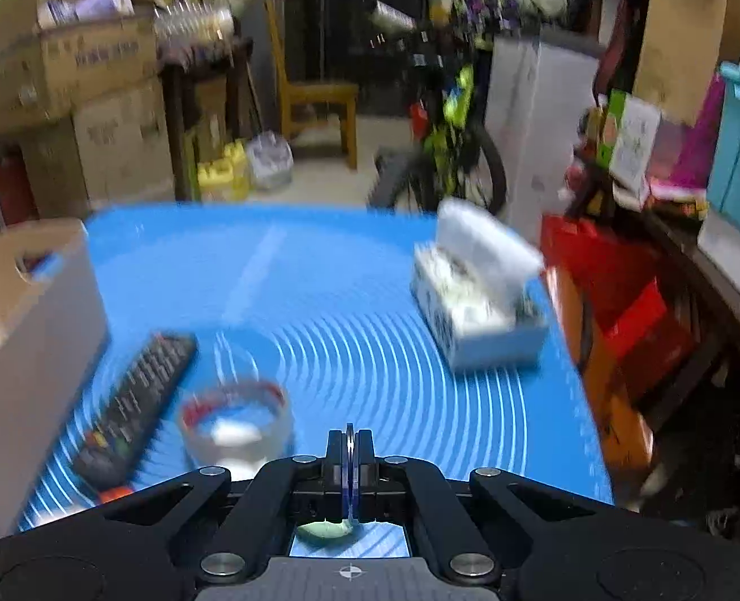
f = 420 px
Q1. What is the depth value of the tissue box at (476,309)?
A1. 35.1 cm

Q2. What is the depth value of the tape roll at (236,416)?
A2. 31.4 cm

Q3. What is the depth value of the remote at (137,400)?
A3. 29.5 cm

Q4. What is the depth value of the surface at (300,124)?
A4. 196.9 cm

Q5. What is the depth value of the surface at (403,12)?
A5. 256.5 cm

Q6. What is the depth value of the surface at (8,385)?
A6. 20.9 cm

